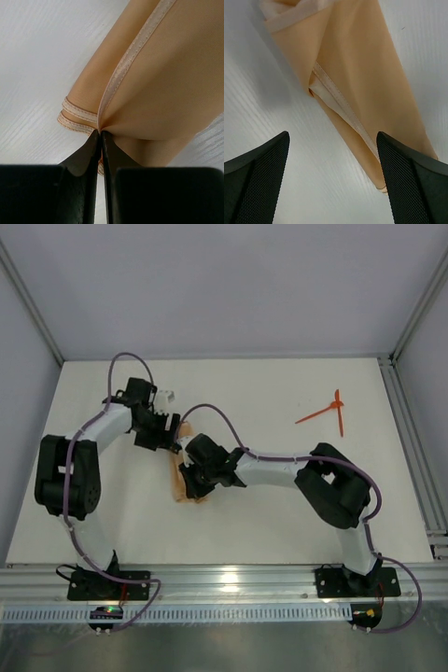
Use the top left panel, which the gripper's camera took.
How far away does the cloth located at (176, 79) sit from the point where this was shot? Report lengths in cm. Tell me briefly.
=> From the viewpoint of this photo, the cloth located at (176, 79) is 11.6 cm away.
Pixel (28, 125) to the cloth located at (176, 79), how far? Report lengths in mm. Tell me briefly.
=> A string stretched from pixel (28, 125) to the cloth located at (176, 79) would measure 143 mm.
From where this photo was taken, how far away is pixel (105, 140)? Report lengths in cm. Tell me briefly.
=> Pixel (105, 140) appears at a camera distance of 11.6 cm.
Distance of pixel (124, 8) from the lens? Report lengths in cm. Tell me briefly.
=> The distance between the lens and pixel (124, 8) is 12.3 cm.
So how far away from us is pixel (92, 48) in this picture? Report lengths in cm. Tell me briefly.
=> The range from the camera to pixel (92, 48) is 13.7 cm.
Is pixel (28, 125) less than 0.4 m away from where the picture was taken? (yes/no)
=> yes
